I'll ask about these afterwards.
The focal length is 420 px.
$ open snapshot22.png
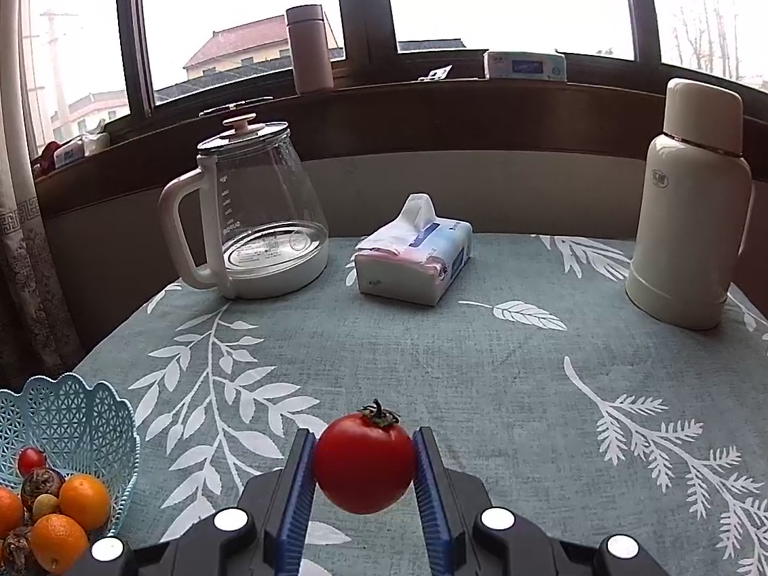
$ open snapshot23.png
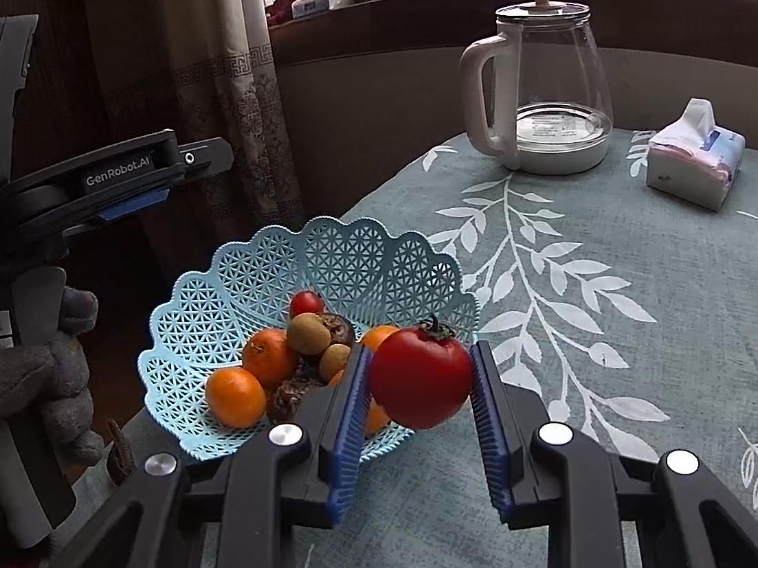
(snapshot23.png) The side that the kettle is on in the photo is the right.
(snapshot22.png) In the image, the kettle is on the left.
